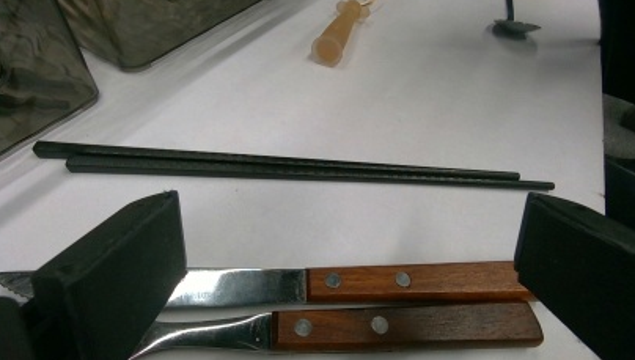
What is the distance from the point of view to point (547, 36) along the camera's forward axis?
0.300 meters

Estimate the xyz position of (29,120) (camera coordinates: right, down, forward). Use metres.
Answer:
(-0.134, -0.028, 0.158)

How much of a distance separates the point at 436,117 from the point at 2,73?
214 millimetres

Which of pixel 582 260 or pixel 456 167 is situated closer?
pixel 582 260

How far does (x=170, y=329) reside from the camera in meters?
0.114

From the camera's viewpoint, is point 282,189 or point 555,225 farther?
point 282,189

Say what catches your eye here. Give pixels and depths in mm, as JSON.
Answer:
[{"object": "fork", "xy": [340, 326], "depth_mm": 115}, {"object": "knife", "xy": [340, 282], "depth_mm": 126}, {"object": "chopsticks", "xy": [291, 167], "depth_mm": 167}, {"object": "desk", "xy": [426, 95], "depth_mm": 223}]

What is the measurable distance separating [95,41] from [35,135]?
69mm

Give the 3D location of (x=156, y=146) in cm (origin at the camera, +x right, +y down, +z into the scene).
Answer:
(-8.0, -1.6, 16.9)

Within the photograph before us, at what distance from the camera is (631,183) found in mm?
282

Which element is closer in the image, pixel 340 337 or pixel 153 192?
pixel 340 337

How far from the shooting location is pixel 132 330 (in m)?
0.066

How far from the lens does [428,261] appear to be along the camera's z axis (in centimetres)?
14.6

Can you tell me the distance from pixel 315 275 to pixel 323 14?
0.226m

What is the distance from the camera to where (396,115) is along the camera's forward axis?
20.6cm

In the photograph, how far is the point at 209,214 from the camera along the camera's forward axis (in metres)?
0.149

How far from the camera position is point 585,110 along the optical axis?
233 mm
